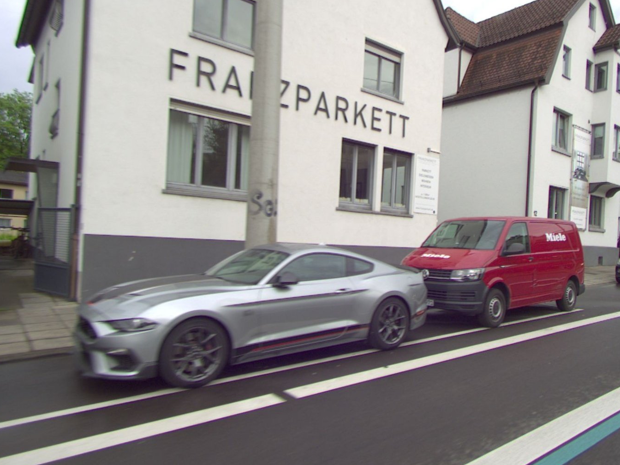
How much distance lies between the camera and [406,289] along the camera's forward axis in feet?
20.6

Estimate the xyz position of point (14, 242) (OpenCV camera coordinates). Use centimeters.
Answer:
(-1026, 34, 1639)

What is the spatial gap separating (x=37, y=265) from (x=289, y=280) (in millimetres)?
6756

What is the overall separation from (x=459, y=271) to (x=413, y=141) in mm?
6841

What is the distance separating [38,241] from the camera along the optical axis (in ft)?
30.6

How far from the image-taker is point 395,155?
529 inches

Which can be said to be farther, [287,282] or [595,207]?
[595,207]

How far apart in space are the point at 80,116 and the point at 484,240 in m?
7.81

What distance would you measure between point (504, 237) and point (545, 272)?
1.46 meters

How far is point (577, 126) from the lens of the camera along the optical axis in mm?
19744

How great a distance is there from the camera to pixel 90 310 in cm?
464

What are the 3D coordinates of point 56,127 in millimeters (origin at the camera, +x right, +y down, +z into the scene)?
(-6326, -2533, 11785)

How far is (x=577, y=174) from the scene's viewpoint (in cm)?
1979

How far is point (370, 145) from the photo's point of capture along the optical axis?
42.0 ft

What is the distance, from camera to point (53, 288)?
354 inches

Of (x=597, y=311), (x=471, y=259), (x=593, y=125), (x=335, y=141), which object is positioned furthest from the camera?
(x=593, y=125)

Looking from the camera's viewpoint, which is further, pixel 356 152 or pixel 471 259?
pixel 356 152

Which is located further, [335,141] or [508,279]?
[335,141]

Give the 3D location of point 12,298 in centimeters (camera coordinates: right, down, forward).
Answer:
(-558, 119, 883)

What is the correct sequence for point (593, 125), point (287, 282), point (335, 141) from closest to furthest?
point (287, 282) < point (335, 141) < point (593, 125)

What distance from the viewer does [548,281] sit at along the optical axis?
8707mm

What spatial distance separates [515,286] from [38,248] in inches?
363

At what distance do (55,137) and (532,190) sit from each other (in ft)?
57.7
